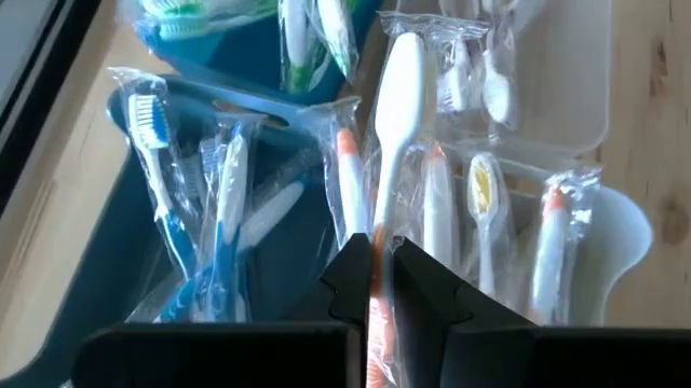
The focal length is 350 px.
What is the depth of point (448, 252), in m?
0.158
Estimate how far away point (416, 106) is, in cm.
10.0
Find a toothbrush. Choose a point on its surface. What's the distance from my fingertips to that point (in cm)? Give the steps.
Where the fingertips would meet: pixel (380, 257), depth ~ 11.0 cm
Toothbrush: pixel (149, 129), depth ~ 18.5 cm
Forward = object depth - fingertip depth = 18.5 - 11.0 = 7.5 cm
Right of the fingertips ~ -11.6 cm
Down from the fingertips ~ -5.5 cm
Straight-line distance = sqrt(forward**2 + right**2 + down**2) = sqrt(7.5**2 + (-11.6)**2 + (-5.5)**2) = 14.9 cm
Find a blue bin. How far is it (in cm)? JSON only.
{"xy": [231, 58], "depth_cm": 21.8}
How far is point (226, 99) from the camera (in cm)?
19.1
